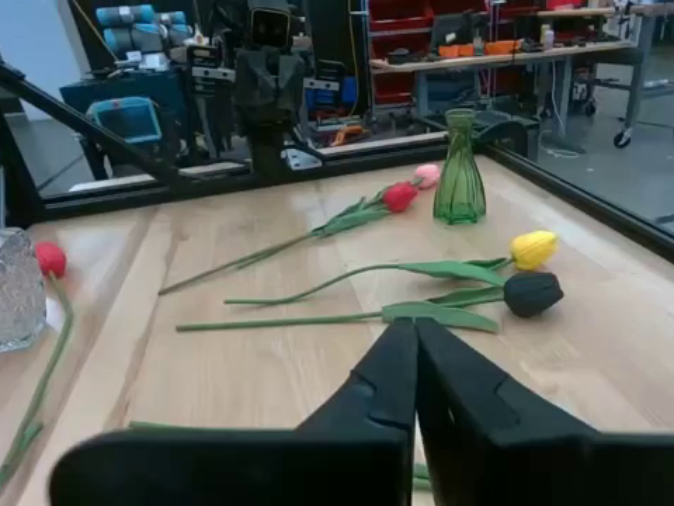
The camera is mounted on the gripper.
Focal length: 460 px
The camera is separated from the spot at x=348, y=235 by 547mm.
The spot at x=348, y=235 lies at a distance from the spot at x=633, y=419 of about 352mm.
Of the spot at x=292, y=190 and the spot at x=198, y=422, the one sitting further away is the spot at x=292, y=190.
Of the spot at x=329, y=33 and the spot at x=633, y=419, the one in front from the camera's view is the spot at x=633, y=419.
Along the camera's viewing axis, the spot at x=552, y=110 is 3666mm out.
